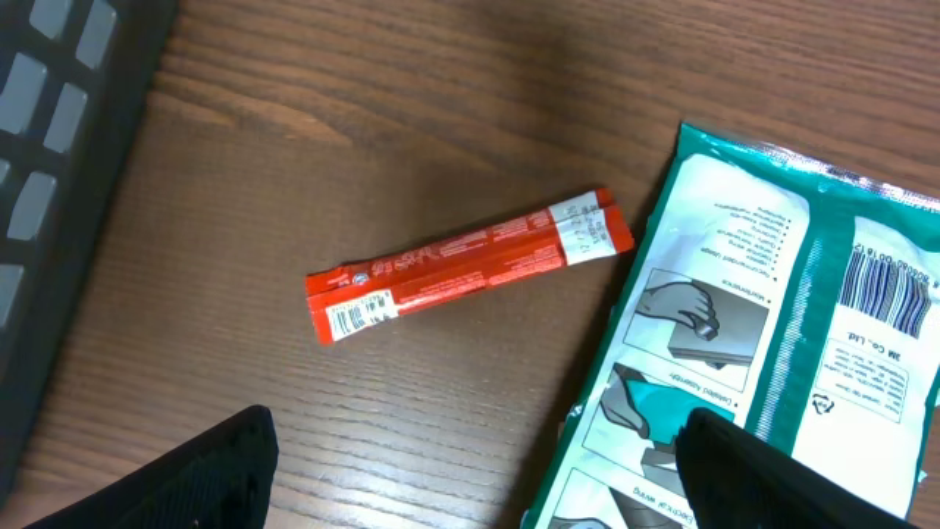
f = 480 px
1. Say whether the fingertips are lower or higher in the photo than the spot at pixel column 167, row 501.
Higher.
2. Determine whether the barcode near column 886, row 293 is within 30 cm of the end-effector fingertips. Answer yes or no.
Yes.
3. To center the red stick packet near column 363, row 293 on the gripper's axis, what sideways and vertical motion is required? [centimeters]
5.1 cm to the left and 3.9 cm down.
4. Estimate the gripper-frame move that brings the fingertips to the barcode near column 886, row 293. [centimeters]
17.8 cm to the right, 2.8 cm down and 10.6 cm forward.
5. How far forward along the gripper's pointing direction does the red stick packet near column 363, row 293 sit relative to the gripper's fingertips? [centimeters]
12.5 cm.
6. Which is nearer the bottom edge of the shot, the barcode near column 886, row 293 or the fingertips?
The fingertips.
